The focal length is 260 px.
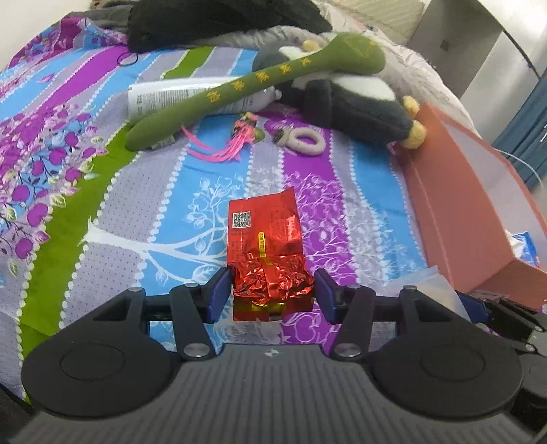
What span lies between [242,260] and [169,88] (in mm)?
257

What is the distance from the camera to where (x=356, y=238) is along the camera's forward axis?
0.911 ft

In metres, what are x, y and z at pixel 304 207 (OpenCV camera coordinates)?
(0.034, -0.008, 0.282)

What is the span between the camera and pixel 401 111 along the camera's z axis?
345 mm

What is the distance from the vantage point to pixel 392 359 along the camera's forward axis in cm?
5.2

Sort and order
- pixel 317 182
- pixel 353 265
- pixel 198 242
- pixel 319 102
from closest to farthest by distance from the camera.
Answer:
pixel 198 242 < pixel 353 265 < pixel 317 182 < pixel 319 102

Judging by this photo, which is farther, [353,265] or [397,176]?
[397,176]

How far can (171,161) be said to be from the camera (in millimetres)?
264

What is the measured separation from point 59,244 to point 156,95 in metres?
0.216

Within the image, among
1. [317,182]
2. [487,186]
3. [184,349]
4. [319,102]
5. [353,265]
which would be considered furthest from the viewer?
[487,186]

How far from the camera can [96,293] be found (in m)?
0.161

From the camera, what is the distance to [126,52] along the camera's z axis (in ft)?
1.368

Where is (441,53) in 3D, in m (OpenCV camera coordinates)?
(1.431, -1.370, 1.491)

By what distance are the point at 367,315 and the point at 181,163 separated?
25.1 cm

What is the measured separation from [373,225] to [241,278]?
200 mm

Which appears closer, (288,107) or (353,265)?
(353,265)

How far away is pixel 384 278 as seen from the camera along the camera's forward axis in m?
0.248

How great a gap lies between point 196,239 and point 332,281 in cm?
14.1

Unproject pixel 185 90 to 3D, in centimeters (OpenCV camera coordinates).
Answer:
(-11.5, -16.4, 29.6)

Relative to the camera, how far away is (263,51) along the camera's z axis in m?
0.386

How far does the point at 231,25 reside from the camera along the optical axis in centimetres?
46.4

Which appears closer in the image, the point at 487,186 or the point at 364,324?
the point at 364,324
